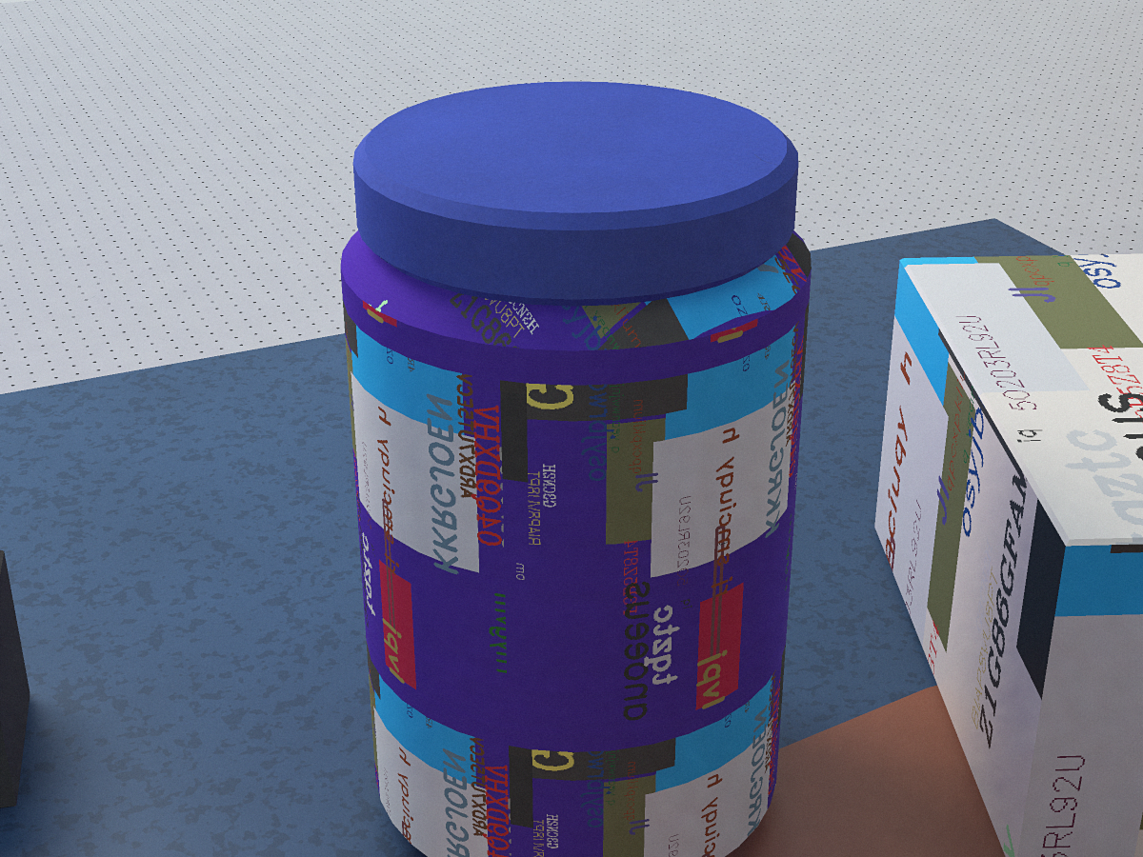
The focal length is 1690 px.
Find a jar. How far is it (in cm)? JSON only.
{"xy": [575, 465], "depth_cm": 26.4}
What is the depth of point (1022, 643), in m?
0.31
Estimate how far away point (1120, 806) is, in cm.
31.0
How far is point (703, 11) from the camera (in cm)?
423.9
